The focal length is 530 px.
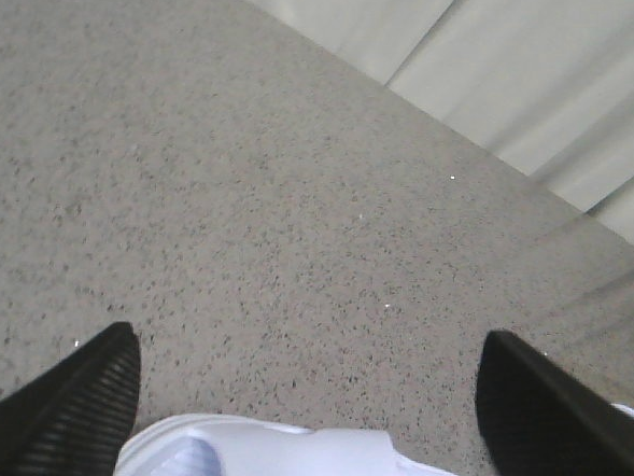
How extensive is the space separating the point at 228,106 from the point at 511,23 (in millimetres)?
337

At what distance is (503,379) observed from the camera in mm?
107

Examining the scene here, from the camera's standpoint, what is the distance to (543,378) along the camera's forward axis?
0.09 m

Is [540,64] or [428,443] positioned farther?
[540,64]

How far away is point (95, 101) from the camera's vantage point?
323 millimetres

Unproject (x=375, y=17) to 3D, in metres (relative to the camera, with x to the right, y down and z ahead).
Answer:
(0.059, -0.225, 0.534)

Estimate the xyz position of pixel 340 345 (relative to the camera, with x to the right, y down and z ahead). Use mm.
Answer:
(15, 67, 334)

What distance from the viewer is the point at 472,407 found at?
0.38 metres

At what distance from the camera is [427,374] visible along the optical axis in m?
0.37

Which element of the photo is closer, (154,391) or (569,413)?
(569,413)

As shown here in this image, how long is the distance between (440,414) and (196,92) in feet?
0.92

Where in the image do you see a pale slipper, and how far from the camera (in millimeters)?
(282, 461), 225 millimeters

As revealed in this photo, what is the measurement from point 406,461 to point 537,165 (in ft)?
1.82

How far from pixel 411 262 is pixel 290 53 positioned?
0.776 ft

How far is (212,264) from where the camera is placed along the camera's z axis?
309 millimetres

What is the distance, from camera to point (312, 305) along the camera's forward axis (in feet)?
1.11

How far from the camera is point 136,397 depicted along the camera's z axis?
11.4 cm

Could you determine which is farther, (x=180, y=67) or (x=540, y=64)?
(x=540, y=64)
